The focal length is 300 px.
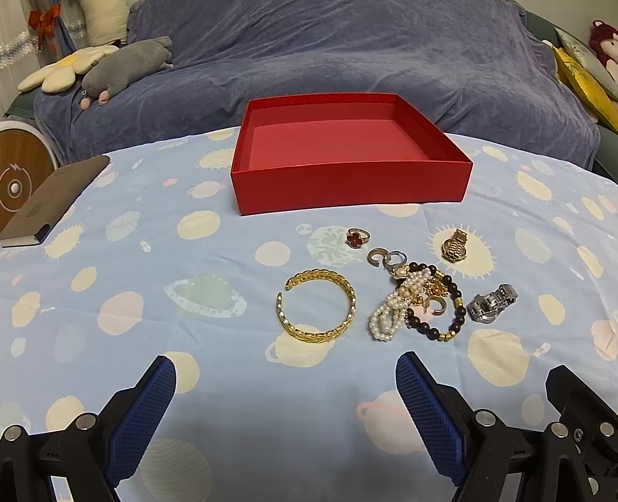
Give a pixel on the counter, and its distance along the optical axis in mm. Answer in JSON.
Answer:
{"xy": [142, 320], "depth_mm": 204}

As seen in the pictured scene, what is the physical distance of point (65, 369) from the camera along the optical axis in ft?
0.55

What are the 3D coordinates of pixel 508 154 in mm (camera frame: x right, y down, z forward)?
(337, -171, 402)

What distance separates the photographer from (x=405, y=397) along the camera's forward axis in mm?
100

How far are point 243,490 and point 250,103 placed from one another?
46.7 centimetres

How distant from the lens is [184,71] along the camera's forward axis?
2.956ft

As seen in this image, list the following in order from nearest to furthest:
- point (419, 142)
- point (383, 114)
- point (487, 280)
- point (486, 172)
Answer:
point (487, 280), point (486, 172), point (419, 142), point (383, 114)

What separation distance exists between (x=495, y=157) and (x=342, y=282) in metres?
0.36

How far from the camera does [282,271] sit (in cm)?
23.6

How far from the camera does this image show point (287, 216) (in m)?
0.28

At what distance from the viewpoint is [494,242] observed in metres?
0.26

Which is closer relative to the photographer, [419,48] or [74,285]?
[74,285]

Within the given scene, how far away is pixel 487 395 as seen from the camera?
0.505ft

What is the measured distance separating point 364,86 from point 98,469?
2.992ft

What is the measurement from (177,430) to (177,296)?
0.11 m

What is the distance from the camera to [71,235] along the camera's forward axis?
0.947ft

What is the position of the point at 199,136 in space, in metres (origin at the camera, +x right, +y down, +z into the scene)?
(-0.172, -0.189, 0.433)

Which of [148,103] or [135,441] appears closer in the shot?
[135,441]
